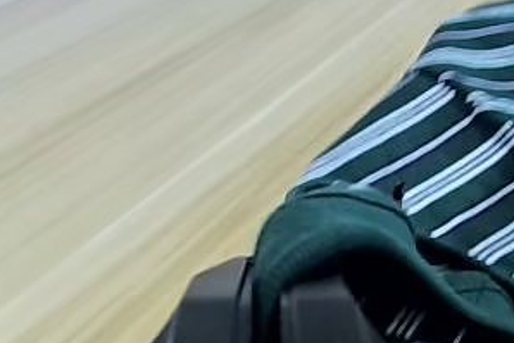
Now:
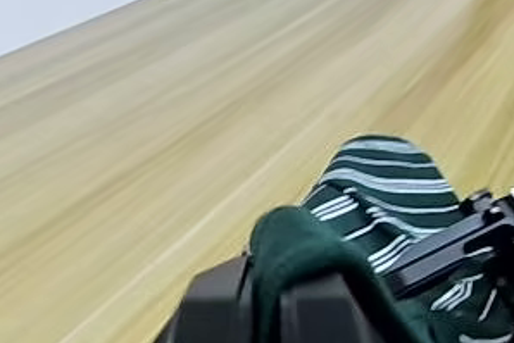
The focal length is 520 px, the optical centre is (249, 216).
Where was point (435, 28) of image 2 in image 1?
out of view
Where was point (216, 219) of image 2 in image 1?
[291, 99]
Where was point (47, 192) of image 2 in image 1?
[102, 66]
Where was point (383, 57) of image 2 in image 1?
out of view
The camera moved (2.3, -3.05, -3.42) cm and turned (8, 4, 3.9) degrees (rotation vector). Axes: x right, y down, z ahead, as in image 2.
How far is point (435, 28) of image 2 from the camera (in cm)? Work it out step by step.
Match in image 1: out of view, so can't triangulate
Depth ~ 57.3 cm
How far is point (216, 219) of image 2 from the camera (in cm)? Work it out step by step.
Match in image 1: (291, 99)
Lens distortion: small
Corrected for the turn = (291, 99) rotated by (-8, -4, -3.9) degrees = (249, 172)
Shift in y = 172 - 219 = -47 px
Pixels from centre = 172 - 216 = -44 px
Depth = (focal length * move down - pixels from centre * move ahead) / shift = (520 * (-3.05) - (-44) * (-3.42)) / (-47) = (-1586 - 150.48) / (-47) = -1736.48 / (-47) = 36.9 cm
